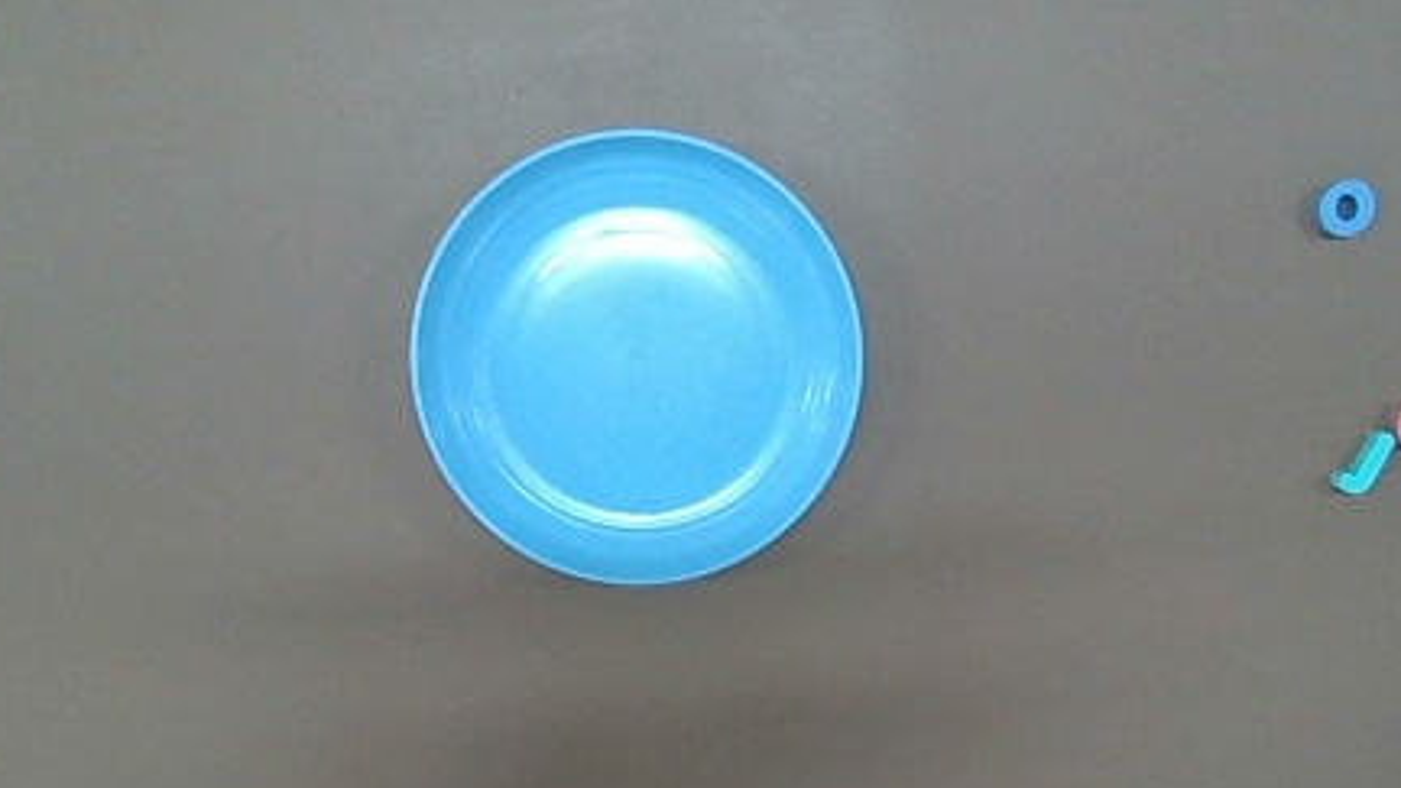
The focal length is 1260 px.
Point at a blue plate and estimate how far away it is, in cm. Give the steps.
Location: (640, 355)
Opposite edges: (410, 358), (864, 358)
Size in pixels = 864 - 410 = 454 px
True size ~ 19.9 cm
Depth = focal length * true size / size in pixels = 1260 * 19.9 / 454 = 55.2 cm
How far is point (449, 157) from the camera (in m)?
0.552
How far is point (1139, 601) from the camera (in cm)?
60.2
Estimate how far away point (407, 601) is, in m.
0.595
